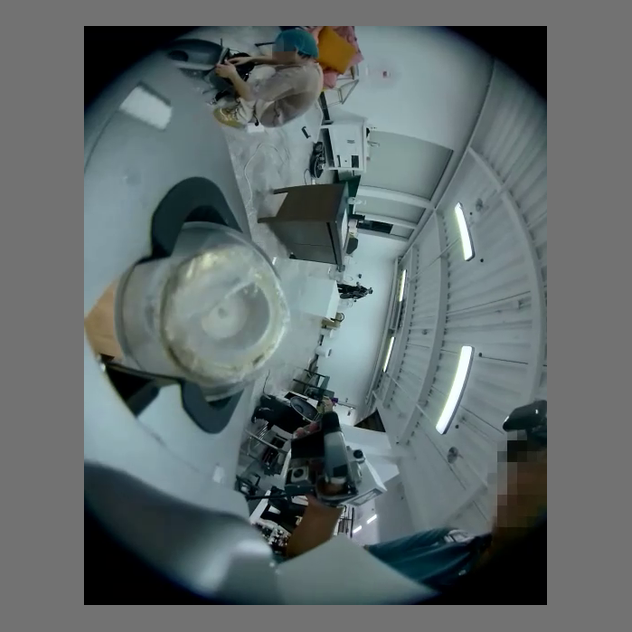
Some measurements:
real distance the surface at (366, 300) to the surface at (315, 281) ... 3.77 m.
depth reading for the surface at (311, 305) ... 2.56 m.
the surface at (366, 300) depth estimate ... 5.66 m.
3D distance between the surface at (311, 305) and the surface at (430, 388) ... 2.93 m.
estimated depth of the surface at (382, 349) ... 5.06 m.
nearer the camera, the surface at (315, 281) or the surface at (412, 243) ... The surface at (315, 281).
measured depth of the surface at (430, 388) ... 2.03 m.
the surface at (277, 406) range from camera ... 1.80 m.
